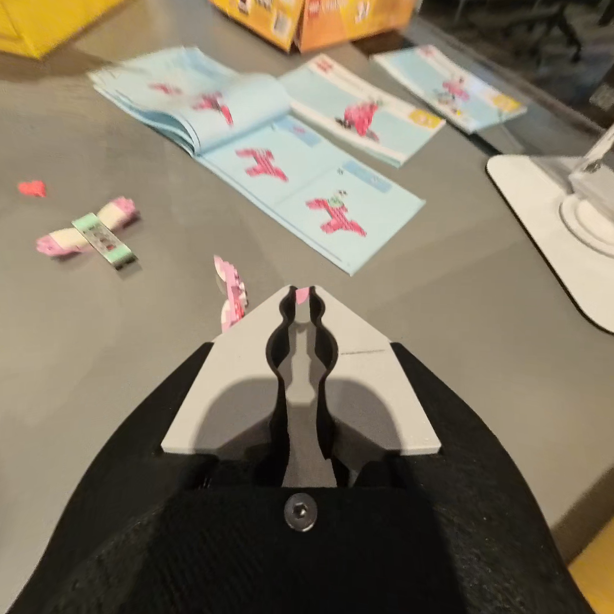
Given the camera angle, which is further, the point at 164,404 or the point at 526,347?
the point at 526,347

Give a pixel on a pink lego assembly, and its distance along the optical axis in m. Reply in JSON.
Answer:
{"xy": [232, 294], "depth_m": 0.190}

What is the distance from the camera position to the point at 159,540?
0.149 feet

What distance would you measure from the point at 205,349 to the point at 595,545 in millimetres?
224

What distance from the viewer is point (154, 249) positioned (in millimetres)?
222

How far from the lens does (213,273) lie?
218mm

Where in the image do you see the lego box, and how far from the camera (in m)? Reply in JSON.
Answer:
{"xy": [313, 4], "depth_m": 0.376}

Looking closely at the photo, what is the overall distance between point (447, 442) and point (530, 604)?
0.091 ft

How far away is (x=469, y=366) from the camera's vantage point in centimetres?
20.3

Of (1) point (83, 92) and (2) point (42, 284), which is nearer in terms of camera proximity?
(2) point (42, 284)

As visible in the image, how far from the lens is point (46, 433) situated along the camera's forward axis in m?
0.15

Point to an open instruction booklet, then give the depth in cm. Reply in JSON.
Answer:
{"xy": [258, 151], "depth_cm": 29.3}

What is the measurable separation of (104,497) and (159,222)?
225 millimetres

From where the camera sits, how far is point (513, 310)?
232mm

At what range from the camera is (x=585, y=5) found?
9.078ft

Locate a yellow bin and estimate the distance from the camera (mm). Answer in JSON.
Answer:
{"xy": [37, 8], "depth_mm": 315}

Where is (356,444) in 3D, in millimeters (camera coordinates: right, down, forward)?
(12, 33, 66)

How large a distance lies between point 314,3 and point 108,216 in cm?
38.8

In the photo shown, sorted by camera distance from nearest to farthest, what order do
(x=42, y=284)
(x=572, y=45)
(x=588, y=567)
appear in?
1. (x=588, y=567)
2. (x=42, y=284)
3. (x=572, y=45)

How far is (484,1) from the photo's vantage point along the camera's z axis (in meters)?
2.92

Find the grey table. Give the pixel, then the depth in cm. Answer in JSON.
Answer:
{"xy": [111, 342], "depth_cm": 18.2}

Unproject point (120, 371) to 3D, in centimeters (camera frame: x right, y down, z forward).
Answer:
(-11.6, 4.0, 17.4)
